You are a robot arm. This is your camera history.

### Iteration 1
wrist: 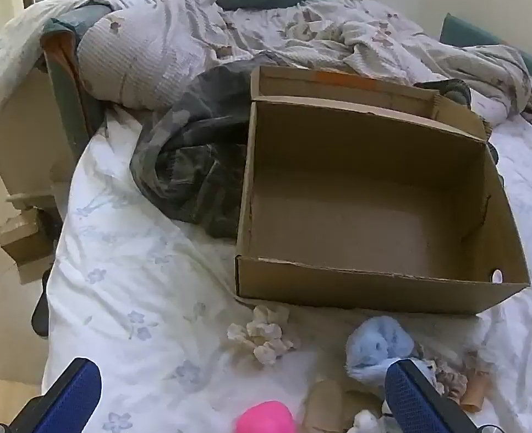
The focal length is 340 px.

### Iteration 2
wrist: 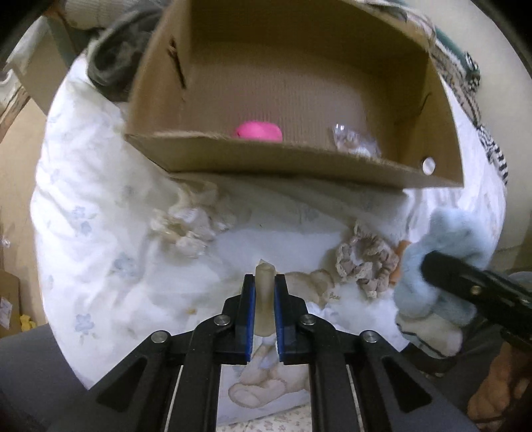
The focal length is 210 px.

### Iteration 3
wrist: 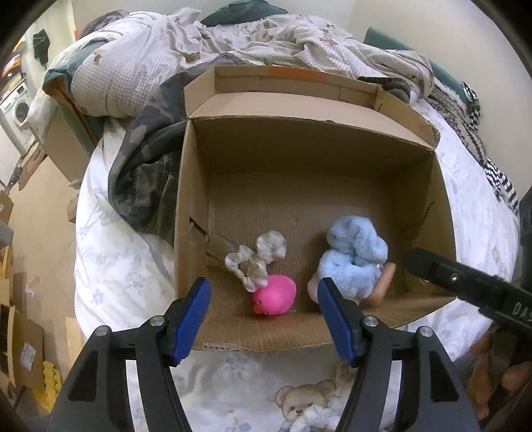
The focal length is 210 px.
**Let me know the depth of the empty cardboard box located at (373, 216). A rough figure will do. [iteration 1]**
16 inches

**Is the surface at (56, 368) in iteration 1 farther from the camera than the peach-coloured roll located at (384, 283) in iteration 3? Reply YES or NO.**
YES

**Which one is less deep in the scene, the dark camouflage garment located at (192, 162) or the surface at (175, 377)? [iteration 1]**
the surface at (175, 377)

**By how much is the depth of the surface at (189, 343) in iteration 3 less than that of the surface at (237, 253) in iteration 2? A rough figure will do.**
3 inches

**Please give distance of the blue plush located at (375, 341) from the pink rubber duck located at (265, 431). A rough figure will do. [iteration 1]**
4 inches

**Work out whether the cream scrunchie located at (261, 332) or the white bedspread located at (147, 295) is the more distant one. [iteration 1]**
the white bedspread

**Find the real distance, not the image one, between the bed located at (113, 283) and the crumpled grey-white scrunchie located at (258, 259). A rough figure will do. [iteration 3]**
8 inches

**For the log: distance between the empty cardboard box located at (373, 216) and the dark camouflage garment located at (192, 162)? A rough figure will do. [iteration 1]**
9 inches

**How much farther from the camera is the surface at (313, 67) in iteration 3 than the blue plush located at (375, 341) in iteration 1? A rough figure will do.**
4 inches

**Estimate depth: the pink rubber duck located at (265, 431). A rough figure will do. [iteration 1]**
8 inches

